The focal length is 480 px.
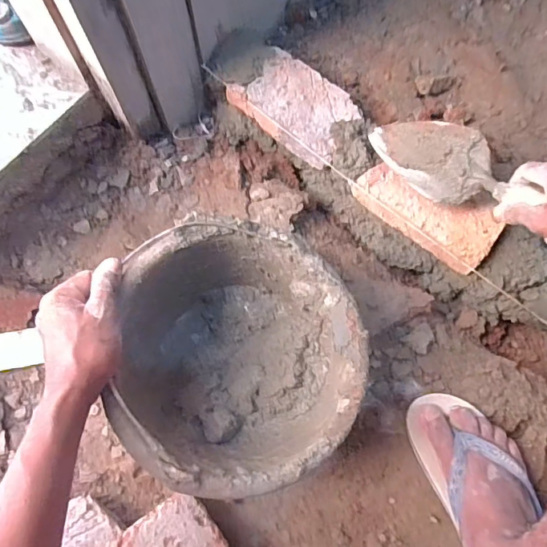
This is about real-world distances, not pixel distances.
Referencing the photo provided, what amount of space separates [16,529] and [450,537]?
461mm

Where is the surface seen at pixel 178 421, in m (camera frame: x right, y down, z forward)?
(-0.105, 0.163, 0.526)

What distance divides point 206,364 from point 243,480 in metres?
0.17

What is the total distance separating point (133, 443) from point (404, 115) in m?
0.57

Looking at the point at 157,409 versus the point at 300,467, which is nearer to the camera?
the point at 300,467

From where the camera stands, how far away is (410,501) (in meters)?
0.57

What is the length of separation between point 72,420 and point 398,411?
1.261ft

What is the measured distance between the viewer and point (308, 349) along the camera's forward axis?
52.6 cm

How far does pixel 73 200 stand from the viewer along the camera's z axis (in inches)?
27.22

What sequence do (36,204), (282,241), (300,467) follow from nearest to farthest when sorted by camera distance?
(300,467) → (282,241) → (36,204)

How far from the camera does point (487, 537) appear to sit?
485 mm

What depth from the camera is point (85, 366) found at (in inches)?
15.23

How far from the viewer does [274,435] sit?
0.50m

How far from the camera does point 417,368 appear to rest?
0.61 meters

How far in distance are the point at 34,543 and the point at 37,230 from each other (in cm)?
45.5

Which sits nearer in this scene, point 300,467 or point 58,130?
point 300,467

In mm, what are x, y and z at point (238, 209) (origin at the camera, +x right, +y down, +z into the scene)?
(-48, -88, 662)

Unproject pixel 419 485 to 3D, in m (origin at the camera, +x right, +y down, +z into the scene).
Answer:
(0.174, 0.253, 0.568)

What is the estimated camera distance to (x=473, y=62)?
73.3cm

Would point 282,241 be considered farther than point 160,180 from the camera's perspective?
No

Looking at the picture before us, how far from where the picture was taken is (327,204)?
27.31 inches

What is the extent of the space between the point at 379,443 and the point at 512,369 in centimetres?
19.7

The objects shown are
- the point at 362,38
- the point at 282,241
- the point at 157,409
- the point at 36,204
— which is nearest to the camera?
the point at 282,241
